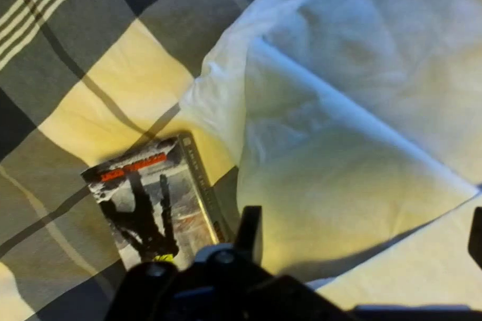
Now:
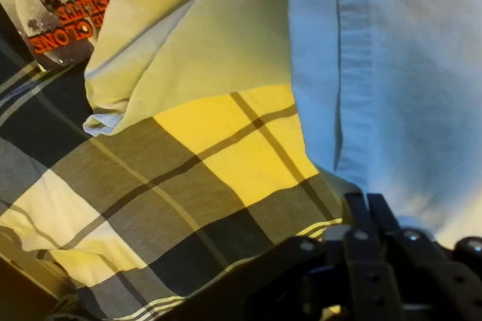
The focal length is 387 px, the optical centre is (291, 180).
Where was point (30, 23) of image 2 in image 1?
hidden
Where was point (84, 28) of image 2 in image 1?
hidden
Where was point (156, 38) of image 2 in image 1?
hidden
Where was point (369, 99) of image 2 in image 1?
out of view
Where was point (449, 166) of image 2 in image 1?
out of view
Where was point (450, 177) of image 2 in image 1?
out of view
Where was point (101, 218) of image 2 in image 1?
out of view
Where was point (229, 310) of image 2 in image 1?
on the gripper
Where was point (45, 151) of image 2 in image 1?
out of view
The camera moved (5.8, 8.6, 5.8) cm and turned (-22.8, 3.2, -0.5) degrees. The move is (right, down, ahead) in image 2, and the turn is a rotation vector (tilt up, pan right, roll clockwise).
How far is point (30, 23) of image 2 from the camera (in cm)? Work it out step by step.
Same point in image 1: hidden, so can't triangulate
Depth ≈ 34.0 cm
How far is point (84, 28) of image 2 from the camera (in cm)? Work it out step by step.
Same point in image 1: hidden, so can't triangulate
Depth ≈ 33.1 cm
